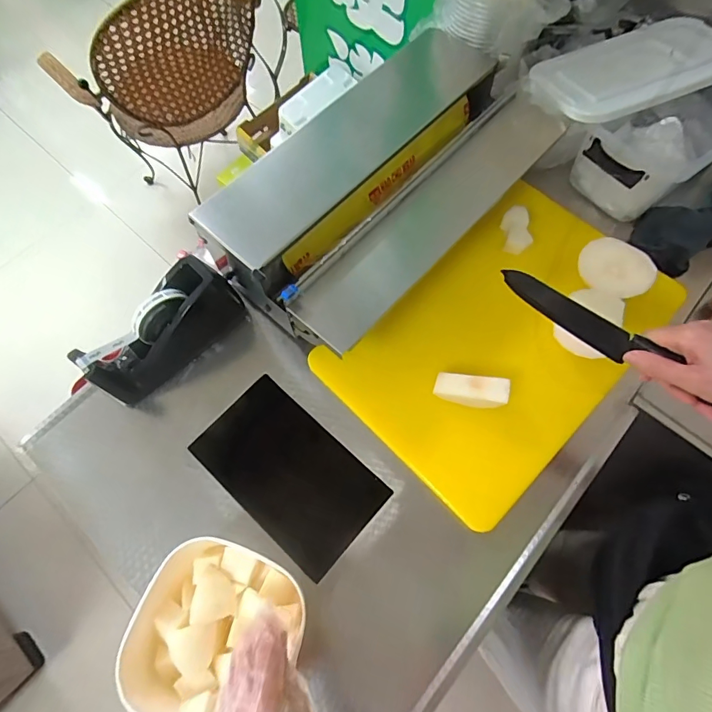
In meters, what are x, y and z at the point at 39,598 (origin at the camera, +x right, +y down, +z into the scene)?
(-0.877, 0.670, 1.188)

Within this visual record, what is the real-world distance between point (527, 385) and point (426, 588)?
1.298ft

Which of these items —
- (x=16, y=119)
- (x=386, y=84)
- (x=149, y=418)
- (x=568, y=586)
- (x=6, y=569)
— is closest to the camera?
(x=149, y=418)

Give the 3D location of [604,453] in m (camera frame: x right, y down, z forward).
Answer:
(0.319, 0.125, 0.550)

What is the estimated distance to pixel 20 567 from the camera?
1200 mm

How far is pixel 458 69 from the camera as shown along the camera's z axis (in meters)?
0.663

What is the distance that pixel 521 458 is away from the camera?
54.8 centimetres

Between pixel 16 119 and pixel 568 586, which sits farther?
pixel 16 119

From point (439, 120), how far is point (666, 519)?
0.593 meters

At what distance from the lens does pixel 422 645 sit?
689mm

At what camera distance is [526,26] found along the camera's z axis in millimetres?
584

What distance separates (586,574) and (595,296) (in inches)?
19.65

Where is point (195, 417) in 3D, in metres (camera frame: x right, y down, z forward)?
(-0.220, 0.084, 0.588)

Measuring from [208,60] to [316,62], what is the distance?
1.012 ft

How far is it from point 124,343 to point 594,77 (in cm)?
73.2

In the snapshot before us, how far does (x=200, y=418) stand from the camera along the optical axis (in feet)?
1.915

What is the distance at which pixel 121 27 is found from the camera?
33.11 inches

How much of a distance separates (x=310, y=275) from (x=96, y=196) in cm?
142.7

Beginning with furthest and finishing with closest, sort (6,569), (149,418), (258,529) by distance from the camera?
(6,569), (149,418), (258,529)

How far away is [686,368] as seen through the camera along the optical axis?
1.180ft

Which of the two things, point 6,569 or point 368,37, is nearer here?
point 368,37

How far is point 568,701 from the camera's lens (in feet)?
1.507

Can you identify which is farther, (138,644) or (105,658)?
(105,658)
